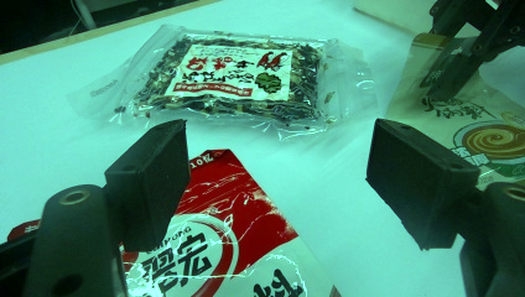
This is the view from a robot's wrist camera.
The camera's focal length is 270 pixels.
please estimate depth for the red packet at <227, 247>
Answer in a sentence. The depth of the red packet at <227, 247> is 17 centimetres.
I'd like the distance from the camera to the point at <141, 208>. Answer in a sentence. The z-distance from the camera to the point at <141, 208> is 7 centimetres.
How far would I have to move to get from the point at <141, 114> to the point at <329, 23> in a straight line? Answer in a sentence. The distance of the point at <141, 114> from the point at <329, 23> is about 30 centimetres.
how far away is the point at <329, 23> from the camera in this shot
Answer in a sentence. The point at <329, 23> has a depth from the camera of 39 centimetres.
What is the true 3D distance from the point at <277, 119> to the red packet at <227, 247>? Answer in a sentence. Taking depth into account, the point at <277, 119> and the red packet at <227, 247> are 11 centimetres apart.
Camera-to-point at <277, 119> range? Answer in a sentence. The point at <277, 119> is at a depth of 23 centimetres.
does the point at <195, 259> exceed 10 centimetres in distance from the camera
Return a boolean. true
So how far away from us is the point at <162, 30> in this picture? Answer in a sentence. The point at <162, 30> has a depth from the camera of 35 centimetres.
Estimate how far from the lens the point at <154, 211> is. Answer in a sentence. The point at <154, 211> lies at roughly 8 centimetres from the camera.
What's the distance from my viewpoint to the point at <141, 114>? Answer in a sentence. The camera's distance to the point at <141, 114> comes out to 24 centimetres.
